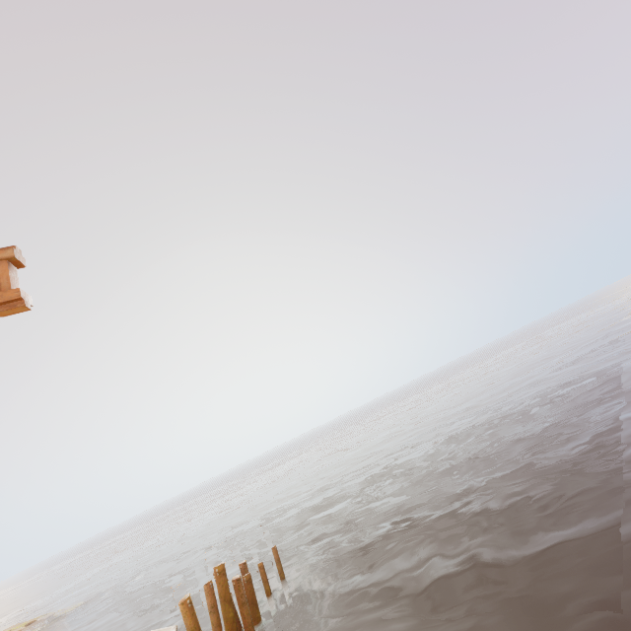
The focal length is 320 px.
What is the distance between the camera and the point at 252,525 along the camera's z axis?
88.1ft

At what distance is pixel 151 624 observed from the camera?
15.5 metres

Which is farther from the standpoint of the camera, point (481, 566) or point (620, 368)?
point (620, 368)

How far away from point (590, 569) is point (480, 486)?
264 inches

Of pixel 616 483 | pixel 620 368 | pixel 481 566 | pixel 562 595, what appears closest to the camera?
pixel 562 595

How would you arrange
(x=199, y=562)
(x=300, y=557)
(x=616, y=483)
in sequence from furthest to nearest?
(x=199, y=562) > (x=300, y=557) > (x=616, y=483)

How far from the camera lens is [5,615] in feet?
157

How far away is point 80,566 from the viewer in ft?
236

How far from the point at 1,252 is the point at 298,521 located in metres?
22.5

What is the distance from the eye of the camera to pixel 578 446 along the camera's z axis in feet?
40.6

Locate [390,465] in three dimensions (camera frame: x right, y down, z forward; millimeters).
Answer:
(5738, 11438, 24000)

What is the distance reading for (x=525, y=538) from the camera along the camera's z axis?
8.50m

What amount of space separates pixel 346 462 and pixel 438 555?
27368 millimetres

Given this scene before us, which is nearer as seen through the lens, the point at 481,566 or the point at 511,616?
the point at 511,616

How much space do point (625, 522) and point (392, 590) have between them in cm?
613

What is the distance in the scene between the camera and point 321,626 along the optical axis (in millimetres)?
8984

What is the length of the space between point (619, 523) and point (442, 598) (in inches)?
180

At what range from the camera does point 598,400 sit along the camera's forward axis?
640 inches

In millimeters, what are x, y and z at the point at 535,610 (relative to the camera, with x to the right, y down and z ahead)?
(4373, 5861, 6262)

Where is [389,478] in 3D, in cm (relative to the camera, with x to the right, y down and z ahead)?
(487, 1068, 2064)

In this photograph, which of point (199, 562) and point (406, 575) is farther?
point (199, 562)

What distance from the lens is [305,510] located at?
76.1ft

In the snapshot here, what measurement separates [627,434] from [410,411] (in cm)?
4885
